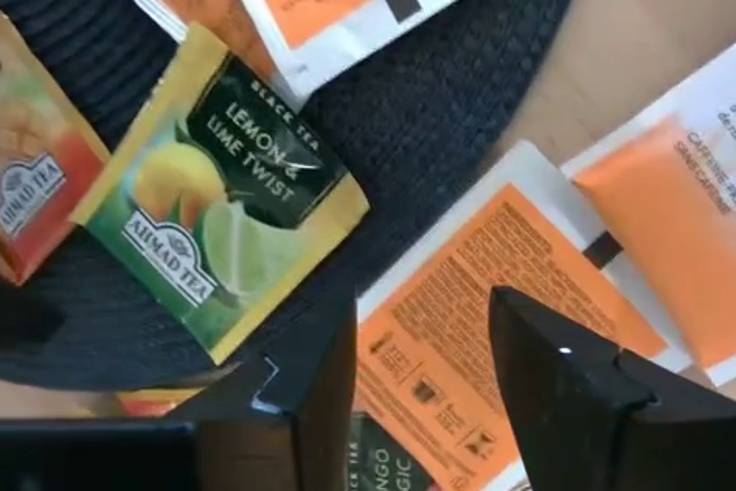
Which is the closer one to the gripper tips, the orange-backed sachet @ x=447, y=311 or the yellow-and-green lemon lime paper sachet @ x=221, y=188? Answer: orange-backed sachet
Which way and how far, horizontally and vertically, to line the fingers up with the red-orange mango sachet @ x=0, y=143 in inches? No need to be exact. Count right and down as positive. Answer: (-5, -1)
After a 5 in push forward along its pointing axis, is the end effector still shy of the red-orange mango sachet @ x=0, y=143? Reply YES or NO. Answer: NO
